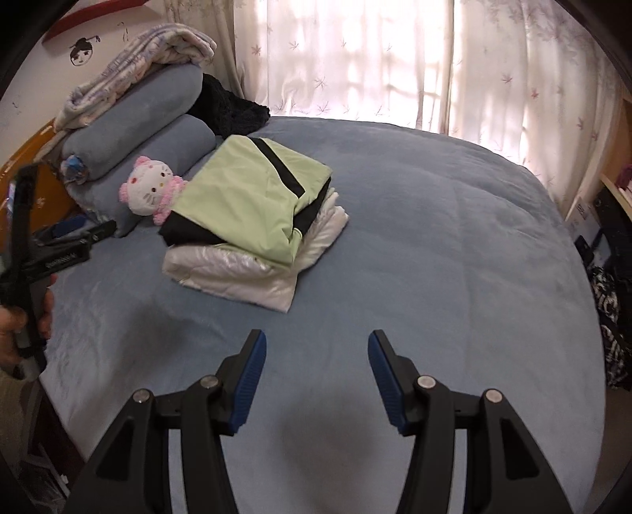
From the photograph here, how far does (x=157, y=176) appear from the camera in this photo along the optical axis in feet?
1.755

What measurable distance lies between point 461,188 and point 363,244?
1.356ft

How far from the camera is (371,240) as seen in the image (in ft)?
1.654

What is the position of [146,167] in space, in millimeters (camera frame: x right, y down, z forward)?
(-481, -296, 512)

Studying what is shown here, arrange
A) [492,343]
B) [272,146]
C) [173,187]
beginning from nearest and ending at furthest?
[492,343]
[272,146]
[173,187]

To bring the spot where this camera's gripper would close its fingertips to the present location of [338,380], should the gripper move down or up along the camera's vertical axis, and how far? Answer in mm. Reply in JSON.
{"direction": "down", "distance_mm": 129}

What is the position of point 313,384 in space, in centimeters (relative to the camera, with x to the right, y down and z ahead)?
(-0.6, 17.0, 34.5)

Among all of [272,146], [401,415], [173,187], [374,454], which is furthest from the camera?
[173,187]

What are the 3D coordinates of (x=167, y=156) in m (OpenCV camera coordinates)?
(-0.508, -0.395, 0.642)

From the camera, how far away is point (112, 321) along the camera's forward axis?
0.411 metres

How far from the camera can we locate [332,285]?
446 mm

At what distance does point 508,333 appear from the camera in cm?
35.5

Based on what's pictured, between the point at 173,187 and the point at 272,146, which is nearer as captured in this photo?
the point at 272,146

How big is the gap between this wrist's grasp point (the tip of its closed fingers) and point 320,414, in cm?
25.4

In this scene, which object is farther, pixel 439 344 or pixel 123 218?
pixel 123 218

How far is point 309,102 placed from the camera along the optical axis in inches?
38.63

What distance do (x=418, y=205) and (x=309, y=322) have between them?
0.405m

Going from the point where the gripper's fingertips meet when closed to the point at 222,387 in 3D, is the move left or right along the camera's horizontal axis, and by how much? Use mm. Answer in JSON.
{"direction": "left", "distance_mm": 35}

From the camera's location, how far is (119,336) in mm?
389

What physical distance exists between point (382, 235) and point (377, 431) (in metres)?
0.387

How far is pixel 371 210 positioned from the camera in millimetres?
559

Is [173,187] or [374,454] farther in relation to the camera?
[173,187]

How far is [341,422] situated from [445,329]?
23.6 centimetres

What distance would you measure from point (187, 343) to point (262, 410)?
0.616ft

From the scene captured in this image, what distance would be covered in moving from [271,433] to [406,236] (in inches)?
18.29

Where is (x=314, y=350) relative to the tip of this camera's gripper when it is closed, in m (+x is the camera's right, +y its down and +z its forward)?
(-0.006, 0.088, 0.249)

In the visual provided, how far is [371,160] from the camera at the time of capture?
2.313ft
